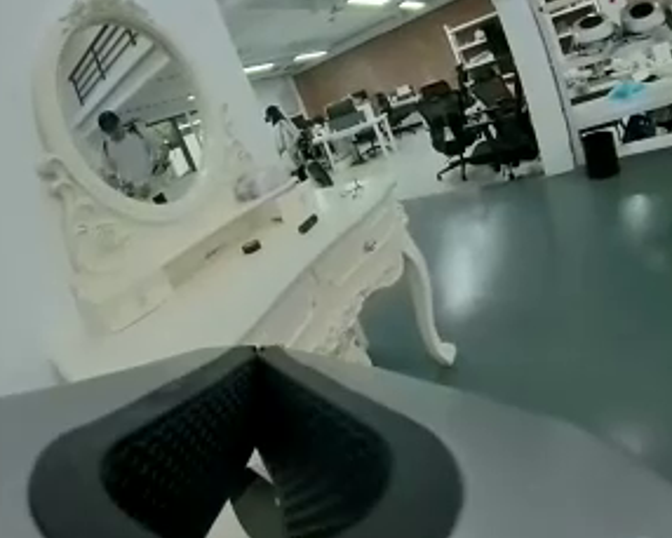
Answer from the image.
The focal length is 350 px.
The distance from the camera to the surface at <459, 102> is 3.564 m.
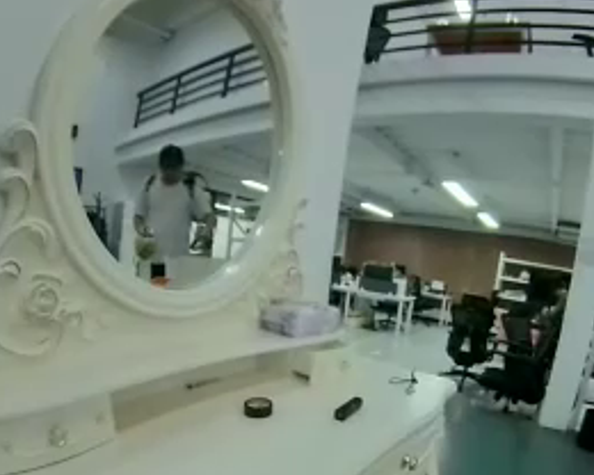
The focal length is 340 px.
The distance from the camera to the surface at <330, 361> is 0.726 m.
